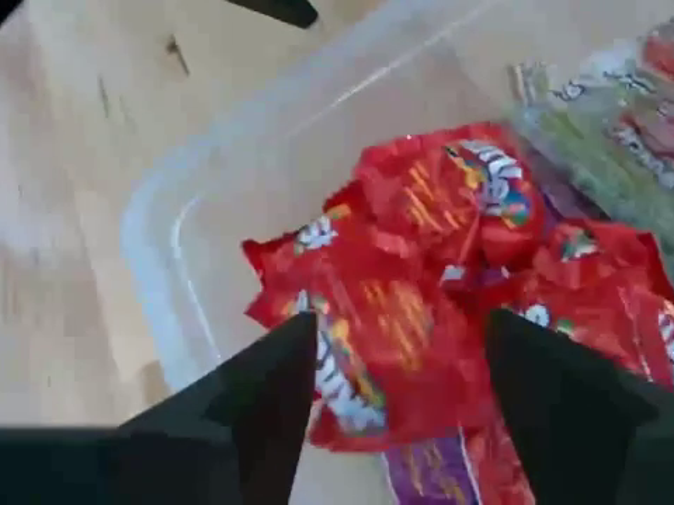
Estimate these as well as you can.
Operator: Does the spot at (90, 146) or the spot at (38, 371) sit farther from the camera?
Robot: the spot at (90, 146)
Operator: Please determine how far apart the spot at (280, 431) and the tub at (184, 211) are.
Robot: 18.3 centimetres
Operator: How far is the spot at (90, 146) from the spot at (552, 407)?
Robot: 28.0 centimetres
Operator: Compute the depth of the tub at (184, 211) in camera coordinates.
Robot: 23.3 centimetres
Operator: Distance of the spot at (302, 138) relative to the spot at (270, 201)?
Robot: 3.5 centimetres
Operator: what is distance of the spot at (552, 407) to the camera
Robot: 7.4 centimetres
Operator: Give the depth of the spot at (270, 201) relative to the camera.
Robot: 21.8 centimetres
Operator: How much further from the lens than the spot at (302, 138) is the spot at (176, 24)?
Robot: 5.9 centimetres
